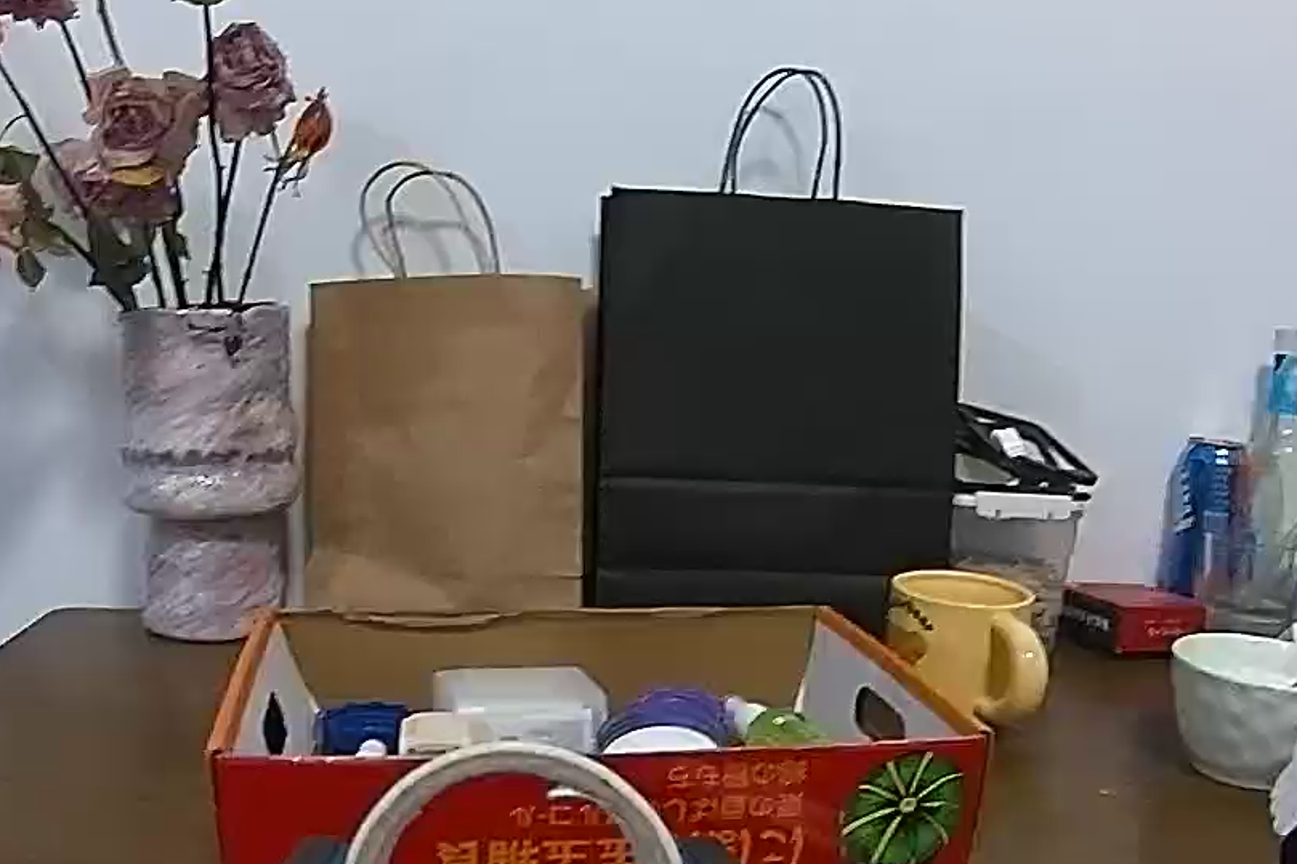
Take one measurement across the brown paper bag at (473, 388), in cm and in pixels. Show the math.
Real size ≈ 20.8 cm
Edges: (307, 388), (582, 388)
Apparent size = 582 - 307 = 275 px
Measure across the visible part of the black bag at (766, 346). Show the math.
Real size ≈ 25.7 cm
Edges: (596, 339), (960, 356)
Apparent size = √((960 - 596)² + (356 - 339)²) = 364 px
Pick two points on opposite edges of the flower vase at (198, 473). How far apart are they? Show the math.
Real size ≈ 12.6 cm
Edges: (126, 474), (299, 472)
Apparent size = √((299 - 126)² + (474 - 472)²) = 173 px
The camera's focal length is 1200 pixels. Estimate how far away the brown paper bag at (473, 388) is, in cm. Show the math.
Distance = focal length × real size / apparent size = 1200 × 20.8 / 275 = 90.8 cm
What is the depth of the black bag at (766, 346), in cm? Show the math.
Distance = focal length × real size / apparent size = 1200 × 25.7 / 364 = 84.7 cm
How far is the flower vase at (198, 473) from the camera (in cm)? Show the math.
Distance = focal length × real size / apparent size = 1200 × 12.6 / 173 = 87.4 cm
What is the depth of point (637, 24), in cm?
85.2
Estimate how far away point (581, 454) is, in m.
0.851
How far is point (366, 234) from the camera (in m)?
0.894
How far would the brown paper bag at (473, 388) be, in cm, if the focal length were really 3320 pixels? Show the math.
Distance = focal length × real size / apparent size = 3320 × 20.8 / 275 = 251.1 cm
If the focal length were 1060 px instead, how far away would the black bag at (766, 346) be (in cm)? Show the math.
Distance = focal length × real size / apparent size = 1060 × 25.7 / 364 = 74.8 cm
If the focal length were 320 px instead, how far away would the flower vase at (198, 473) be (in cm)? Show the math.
Distance = focal length × real size / apparent size = 320 × 12.6 / 173 = 23.3 cm
